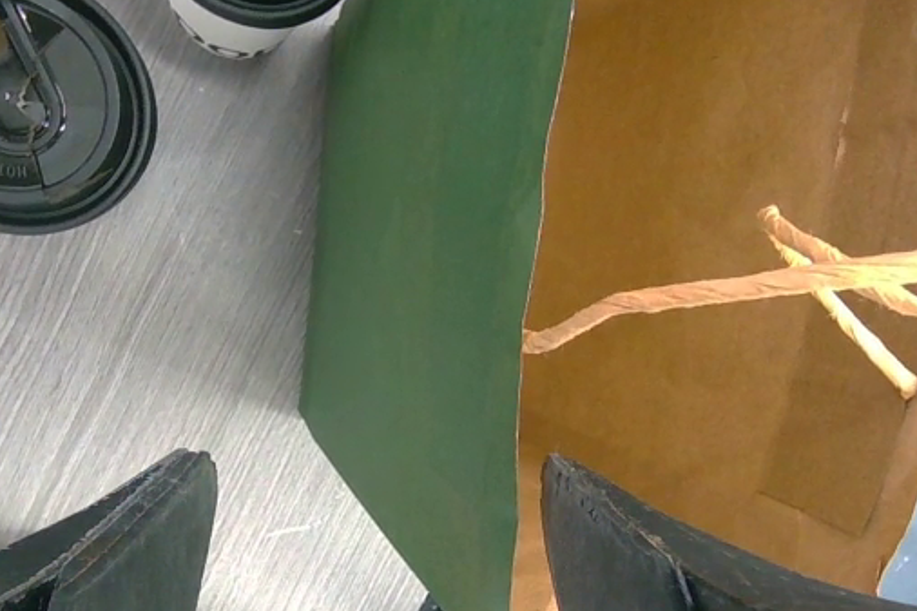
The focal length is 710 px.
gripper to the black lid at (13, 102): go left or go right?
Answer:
left
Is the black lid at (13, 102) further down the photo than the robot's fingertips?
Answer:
no
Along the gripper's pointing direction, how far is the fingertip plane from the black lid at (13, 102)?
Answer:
approx. 0.139 m
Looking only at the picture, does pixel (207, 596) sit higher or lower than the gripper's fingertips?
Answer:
lower
